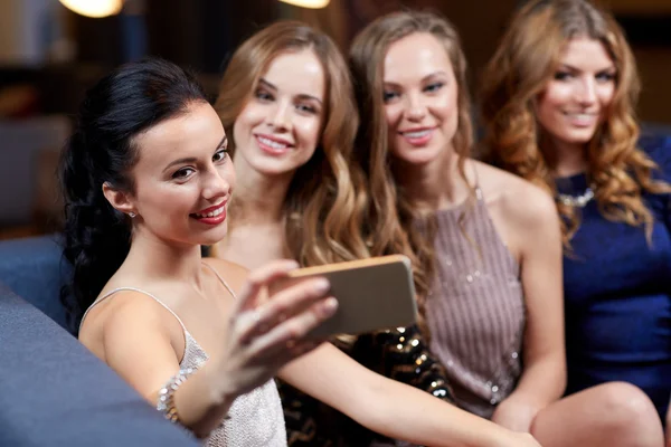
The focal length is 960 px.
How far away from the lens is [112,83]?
1.55 meters

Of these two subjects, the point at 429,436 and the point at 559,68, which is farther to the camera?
the point at 559,68

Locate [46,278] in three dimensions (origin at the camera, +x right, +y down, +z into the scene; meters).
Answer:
(-0.65, 0.12, 2.16)

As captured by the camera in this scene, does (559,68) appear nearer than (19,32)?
Yes

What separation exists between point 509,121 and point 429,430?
103 centimetres

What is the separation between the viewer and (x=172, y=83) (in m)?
1.54

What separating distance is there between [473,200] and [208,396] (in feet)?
3.92

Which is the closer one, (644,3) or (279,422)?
(279,422)

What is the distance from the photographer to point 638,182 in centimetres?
252

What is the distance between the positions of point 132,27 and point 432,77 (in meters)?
5.32

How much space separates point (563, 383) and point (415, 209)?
0.53 meters

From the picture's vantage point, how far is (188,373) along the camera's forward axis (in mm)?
1329

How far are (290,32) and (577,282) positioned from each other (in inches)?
37.2

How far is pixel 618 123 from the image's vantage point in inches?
98.5

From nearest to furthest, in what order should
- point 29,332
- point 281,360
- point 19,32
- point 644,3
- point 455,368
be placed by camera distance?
point 281,360 < point 29,332 < point 455,368 < point 644,3 < point 19,32

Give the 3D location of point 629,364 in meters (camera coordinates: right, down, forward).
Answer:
(0.74, 0.36, 2.42)

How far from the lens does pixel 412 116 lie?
2127 mm

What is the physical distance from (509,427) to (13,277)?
1132 millimetres

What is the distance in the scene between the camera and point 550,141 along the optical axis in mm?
2535

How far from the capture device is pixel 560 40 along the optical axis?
2.42 metres

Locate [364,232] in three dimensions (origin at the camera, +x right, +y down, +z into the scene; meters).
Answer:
(0.06, 0.02, 2.20)

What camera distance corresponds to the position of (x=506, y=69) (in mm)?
2531

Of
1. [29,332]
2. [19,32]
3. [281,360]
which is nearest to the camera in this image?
[281,360]
